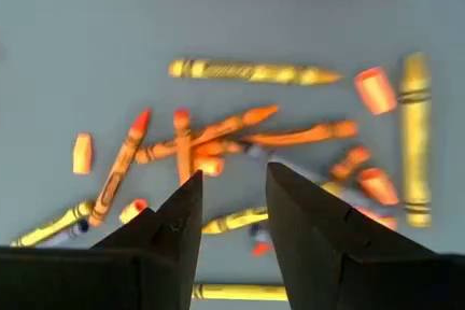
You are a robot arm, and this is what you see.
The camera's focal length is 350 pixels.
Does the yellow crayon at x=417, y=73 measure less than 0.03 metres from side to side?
yep
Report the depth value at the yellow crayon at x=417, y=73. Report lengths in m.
0.177
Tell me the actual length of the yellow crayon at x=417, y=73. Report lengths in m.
0.095
